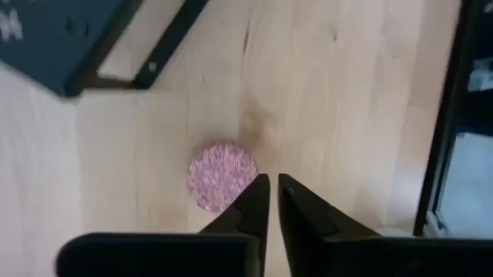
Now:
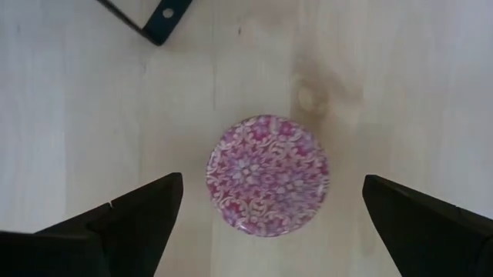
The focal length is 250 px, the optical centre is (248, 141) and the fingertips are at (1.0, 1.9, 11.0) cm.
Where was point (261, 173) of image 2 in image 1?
[220, 178]
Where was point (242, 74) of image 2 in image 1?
[205, 107]
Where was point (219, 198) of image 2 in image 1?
[195, 193]
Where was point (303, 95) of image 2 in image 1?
[246, 120]
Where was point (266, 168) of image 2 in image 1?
[223, 175]
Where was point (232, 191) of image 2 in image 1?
[202, 189]
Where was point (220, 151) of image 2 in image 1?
[195, 166]
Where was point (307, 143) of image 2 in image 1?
[247, 159]
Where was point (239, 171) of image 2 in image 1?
[206, 177]
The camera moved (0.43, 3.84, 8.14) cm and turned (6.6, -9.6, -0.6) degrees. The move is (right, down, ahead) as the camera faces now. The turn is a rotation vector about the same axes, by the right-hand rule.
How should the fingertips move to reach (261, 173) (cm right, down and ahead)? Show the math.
In image 1: (220, 178)
Lens distortion: small
Without the rotation = (220, 178) rotated by (-6.6, 9.6, 0.6) degrees = (261, 208)
Disparity in y = 208 − 173 = 35 px
Pixels from centre = 208 − 141 = 67 px
Depth = (focal length × move down − pixels from centre × move ahead) ÷ disparity = (250 × 3.84 − 67 × 8.14) ÷ 35 = (960 − 545.38) ÷ 35 = 414.62 ÷ 35 = 11.8 cm
Right of the camera = (x − centre x) × depth ÷ focal length = (261 − 248) × 11.8 ÷ 250 = 0.6 cm
Down from the camera = (y − centre y) × depth ÷ focal length = (173 − 141) × 11.8 ÷ 250 = 1.5 cm
From the fingertips = (right, down, depth) − fingertips = (0.6, 1.5, 11.8) − (1.0, 1.9, 11.0) = (-0.4, -0.4, 0.8) cm
Between the fingers? maybe
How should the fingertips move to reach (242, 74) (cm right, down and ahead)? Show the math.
In image 1: (205, 107)
Lens distortion: small
Without the rotation = (205, 107) rotated by (-6.6, 9.6, 0.6) degrees = (248, 136)
Disparity in y = 136 − 74 = 62 px
Pixels from centre = 136 − 141 = -5 px
Depth = (focal length × move down − pixels from centre × move ahead) ÷ disparity = (250 × 3.84 − (-5) × 8.14) ÷ 62 = (960 − (-40.7)) ÷ 62 = 1000.7 ÷ 62 = 16.1 cm
Right of the camera = (x − centre x) × depth ÷ focal length = (242 − 248) × 16.1 ÷ 250 = -0.4 cm
Down from the camera = (y − centre y) × depth ÷ focal length = (74 − 141) × 16.1 ÷ 250 = -4.3 cm
From the fingertips = (right, down, depth) − fingertips = (-0.4, -4.3, 16.1) − (1.0, 1.9, 11.0) = (-1.4, -6.2, 5.1) cm
Between the fingers? no
